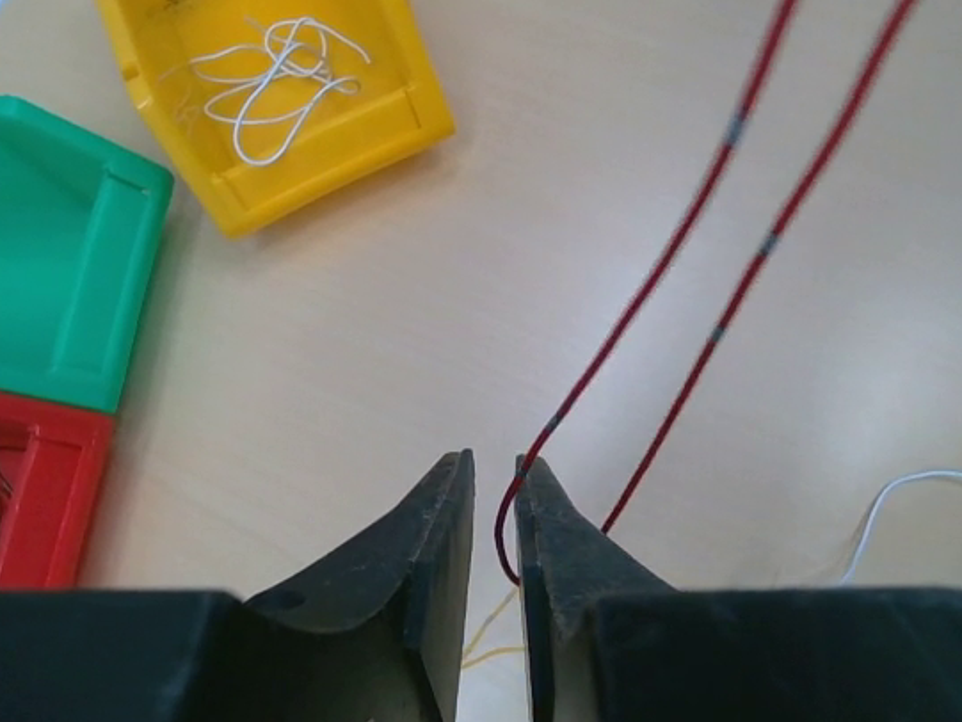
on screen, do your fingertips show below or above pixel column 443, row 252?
The fingertips appear below pixel column 443, row 252 in the 2D image.
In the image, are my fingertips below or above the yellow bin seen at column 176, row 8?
In the image, the fingertips are below the yellow bin seen at column 176, row 8.
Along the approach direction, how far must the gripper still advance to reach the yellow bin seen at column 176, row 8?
Roughly 32.0 cm ahead of the tips.
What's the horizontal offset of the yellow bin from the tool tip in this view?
Looks like 18.1 cm to the left.
